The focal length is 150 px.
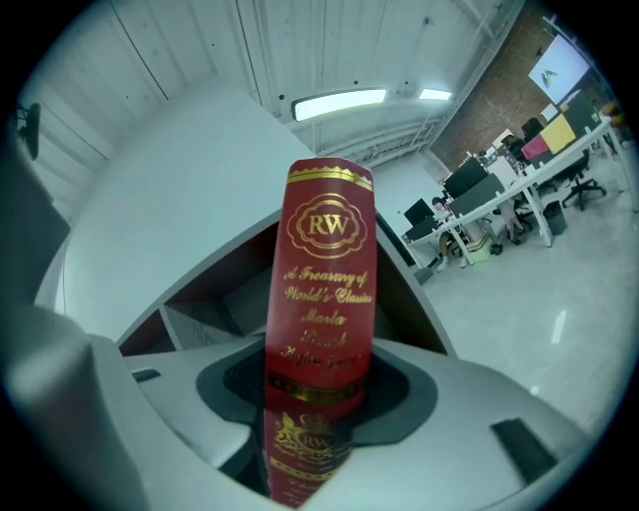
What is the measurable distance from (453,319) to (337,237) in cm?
200.4

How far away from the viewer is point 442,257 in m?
2.526

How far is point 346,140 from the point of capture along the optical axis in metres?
2.209

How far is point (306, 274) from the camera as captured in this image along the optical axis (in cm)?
7.4

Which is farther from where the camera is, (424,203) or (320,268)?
(424,203)

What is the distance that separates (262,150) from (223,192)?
149mm

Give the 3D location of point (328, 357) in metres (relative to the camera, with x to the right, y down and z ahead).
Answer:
(0.005, 0.052, 0.066)

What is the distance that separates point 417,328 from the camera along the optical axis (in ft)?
0.546

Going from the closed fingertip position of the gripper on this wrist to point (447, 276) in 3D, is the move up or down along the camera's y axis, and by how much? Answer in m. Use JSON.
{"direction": "down", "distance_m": 0.341}

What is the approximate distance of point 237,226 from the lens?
0.954 ft

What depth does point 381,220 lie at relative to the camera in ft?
10.133

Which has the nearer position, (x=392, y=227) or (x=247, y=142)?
(x=247, y=142)

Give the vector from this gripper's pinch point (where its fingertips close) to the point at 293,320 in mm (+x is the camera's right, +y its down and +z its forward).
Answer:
(-6, -19, -35)

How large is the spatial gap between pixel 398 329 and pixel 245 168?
0.482m

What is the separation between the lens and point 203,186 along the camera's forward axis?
312 millimetres

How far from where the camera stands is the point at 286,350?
0.231 ft

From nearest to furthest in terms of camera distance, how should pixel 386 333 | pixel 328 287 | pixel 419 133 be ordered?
1. pixel 328 287
2. pixel 386 333
3. pixel 419 133

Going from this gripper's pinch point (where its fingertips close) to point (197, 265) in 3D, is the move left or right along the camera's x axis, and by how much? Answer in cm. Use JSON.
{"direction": "left", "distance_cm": 12.4}

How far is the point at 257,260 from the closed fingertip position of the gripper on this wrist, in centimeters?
13.7

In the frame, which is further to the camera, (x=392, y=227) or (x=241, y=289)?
(x=392, y=227)

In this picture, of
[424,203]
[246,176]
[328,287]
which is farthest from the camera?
[424,203]

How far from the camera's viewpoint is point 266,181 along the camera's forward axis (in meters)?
0.314

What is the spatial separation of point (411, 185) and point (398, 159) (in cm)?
87.9

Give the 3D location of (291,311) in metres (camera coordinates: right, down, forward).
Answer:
(-0.014, 0.030, 0.073)

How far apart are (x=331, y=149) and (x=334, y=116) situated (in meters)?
0.524

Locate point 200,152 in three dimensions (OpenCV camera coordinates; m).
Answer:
(-0.363, -0.309, 0.338)

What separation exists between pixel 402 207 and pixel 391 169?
1113 mm
